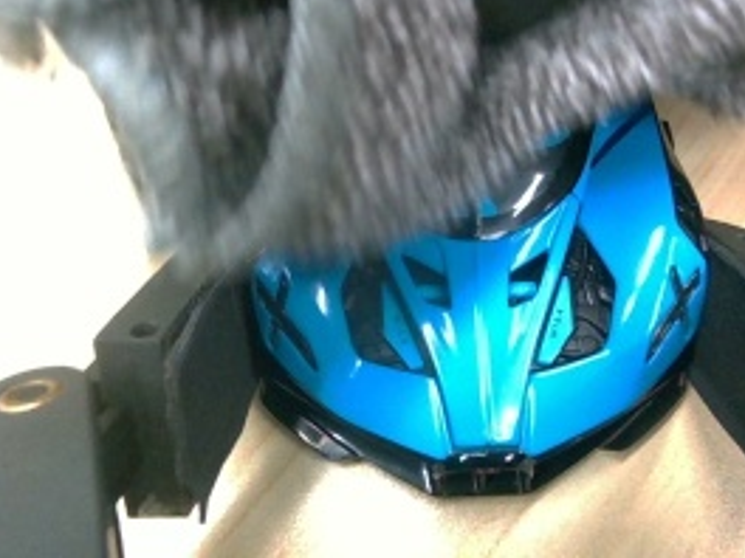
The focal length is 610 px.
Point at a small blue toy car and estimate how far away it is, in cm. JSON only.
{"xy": [475, 356], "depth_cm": 7.6}
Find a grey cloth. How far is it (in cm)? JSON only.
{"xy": [255, 7], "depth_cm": 5.3}
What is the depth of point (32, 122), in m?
0.130
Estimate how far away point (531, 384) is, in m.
0.075
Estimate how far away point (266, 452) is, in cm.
9.7
